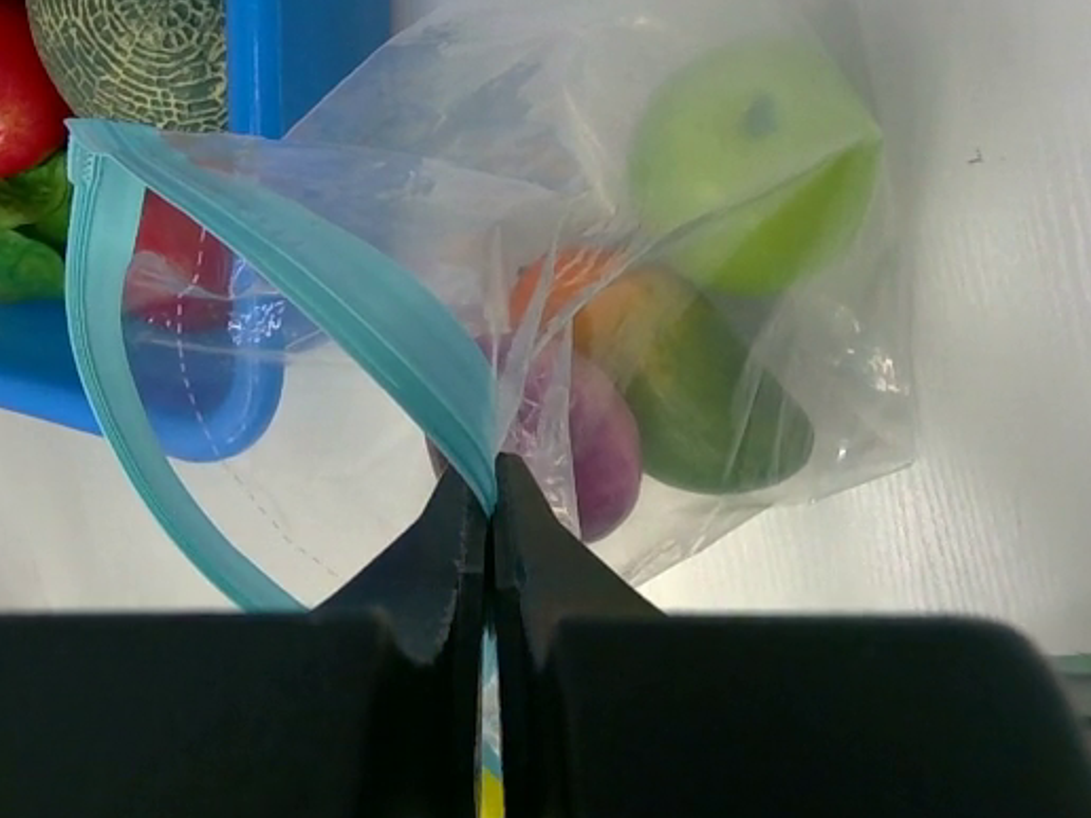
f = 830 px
Which side should I shove the green apple from, right or left, so it slides out of the frame across the closer side edge?
=> left
Is the green apple less or more of a hazard to an arm working on the right side of the view than to one on the left?
=> more
